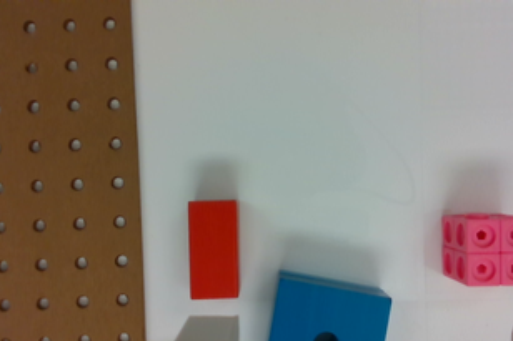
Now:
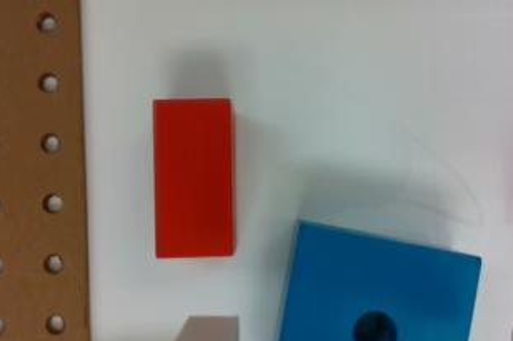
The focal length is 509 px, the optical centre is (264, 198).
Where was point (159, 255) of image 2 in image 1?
[192, 297]
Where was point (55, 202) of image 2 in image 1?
[122, 259]
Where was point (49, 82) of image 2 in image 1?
[117, 181]
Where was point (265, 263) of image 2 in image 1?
[259, 298]
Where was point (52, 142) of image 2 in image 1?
[120, 220]
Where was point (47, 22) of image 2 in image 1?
[115, 141]
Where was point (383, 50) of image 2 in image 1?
[335, 159]
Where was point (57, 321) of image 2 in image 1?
[124, 337]
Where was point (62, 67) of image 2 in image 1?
[126, 172]
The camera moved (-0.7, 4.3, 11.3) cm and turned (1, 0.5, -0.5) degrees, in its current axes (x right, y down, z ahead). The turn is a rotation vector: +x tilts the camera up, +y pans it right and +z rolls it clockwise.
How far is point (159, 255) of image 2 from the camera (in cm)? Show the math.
In image 1: (192, 297)
Lens distortion: small
With the camera's turn undone = (192, 297) rotated by (-1, -0.5, 0.5) degrees = (186, 306)
Disparity in y = 306 - 255 = 51 px
Pixels from centre = 306 - 198 = 108 px
Depth = (focal length × move down - pixels from centre × move ahead) / disparity = (509 × 4.3 - 108 × 11.3) / 51 = (2188.7 - 1220.4) / 51 = 968.3 / 51 = 19.0 cm
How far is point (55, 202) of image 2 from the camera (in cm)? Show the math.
In image 1: (122, 259)
Lens distortion: small
With the camera's turn undone = (122, 259) rotated by (-1, -0.5, 0.5) degrees = (116, 267)
Disparity in y = 267 - 202 = 65 px
Pixels from centre = 267 - 198 = 69 px
Depth = (focal length × move down - pixels from centre × move ahead) / disparity = (509 × 4.3 - 69 × 11.3) / 65 = (2188.7 - 779.7) / 65 = 1409 / 65 = 21.7 cm
